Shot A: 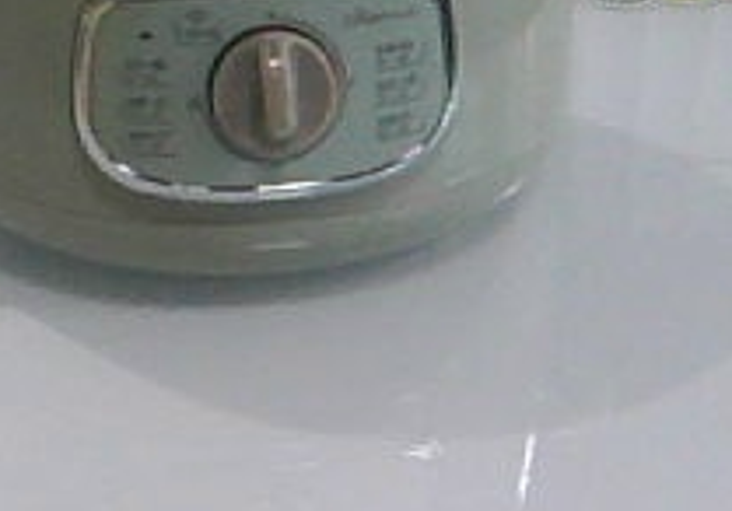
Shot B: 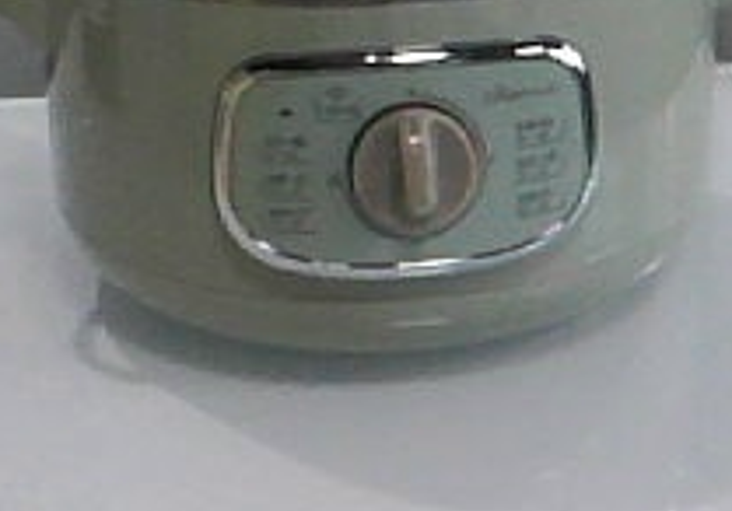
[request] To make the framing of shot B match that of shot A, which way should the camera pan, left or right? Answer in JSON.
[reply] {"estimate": "right"}
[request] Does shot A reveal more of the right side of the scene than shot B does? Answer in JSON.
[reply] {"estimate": "yes"}
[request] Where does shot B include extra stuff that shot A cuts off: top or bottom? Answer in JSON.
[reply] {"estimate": "top"}
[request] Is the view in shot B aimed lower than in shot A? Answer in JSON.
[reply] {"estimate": "no"}
